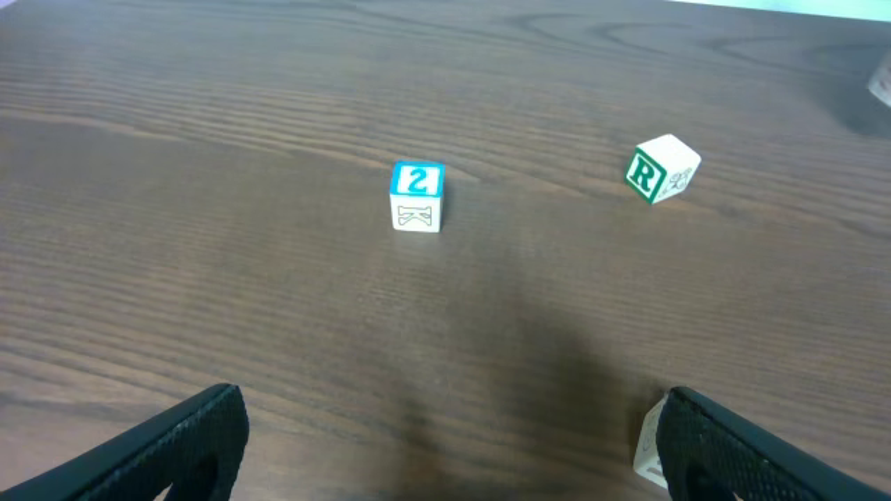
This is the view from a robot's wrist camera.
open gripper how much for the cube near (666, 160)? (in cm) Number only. 4.2
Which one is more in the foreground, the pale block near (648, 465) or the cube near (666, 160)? pale block
